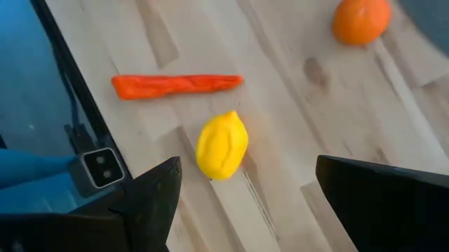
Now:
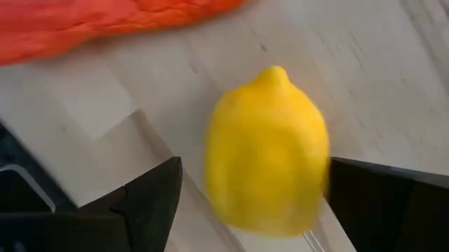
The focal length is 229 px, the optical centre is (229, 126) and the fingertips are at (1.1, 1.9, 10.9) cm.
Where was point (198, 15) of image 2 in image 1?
[215, 89]
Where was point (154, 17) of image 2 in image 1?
[198, 88]
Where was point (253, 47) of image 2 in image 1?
[235, 103]
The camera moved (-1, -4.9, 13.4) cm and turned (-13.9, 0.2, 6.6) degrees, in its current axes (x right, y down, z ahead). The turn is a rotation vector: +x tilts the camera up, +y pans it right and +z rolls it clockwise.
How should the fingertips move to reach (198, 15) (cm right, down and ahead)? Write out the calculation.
In image 1: (215, 89)
Lens distortion: small
With the camera's turn undone = (215, 89) rotated by (13.9, -0.2, -6.6) degrees = (205, 31)
Parallax in y = 31 − 15 = 16 px
Pixels from centre = 31 − 126 = -95 px
Depth = (focal length × move down − pixels from centre × move ahead) / parallax = (229 × (-4.9) − (-95) × 13.4) / 16 = (-1122.1 − (-1273)) / 16 = 150.9 / 16 = 9.4 cm
Right of the camera = (x − centre x) × depth / focal length = (198 − 229) × 9.4 / 229 = -1.3 cm
Down from the camera = (y − centre y) × depth / focal length = (15 − 126) × 9.4 / 229 = -4.6 cm
Offset = (right, down, depth) − fingertips = (-1.3, -4.6, 9.4) − (1.1, 1.9, 10.9) = (-2.4, -6.5, -1.5) cm
Between the fingers? no
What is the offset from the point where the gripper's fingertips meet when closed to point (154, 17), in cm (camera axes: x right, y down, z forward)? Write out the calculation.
In image 1: (198, 88)
Lens distortion: small
With the camera's turn undone = (198, 88) rotated by (13.9, -0.2, -6.6) degrees = (187, 32)
Parallax in x = 187 − 154 = 33 px
Pixels from centre = 187 − 229 = -42 px
Depth = (focal length × move right − pixels from centre × move ahead) / parallax = (229 × (-1) − (-42) × 13.4) / 33 = (-229 − (-562.8)) / 33 = 333.8 / 33 = 10.1 cm
Right of the camera = (x − centre x) × depth / focal length = (154 − 229) × 10.1 / 229 = -3.3 cm
Down from the camera = (y − centre y) × depth / focal length = (17 − 126) × 10.1 / 229 = -4.8 cm
Offset = (right, down, depth) − fingertips = (-3.3, -4.8, 10.1) − (1.1, 1.9, 10.9) = (-4.4, -6.7, -0.8) cm
Between the fingers? no
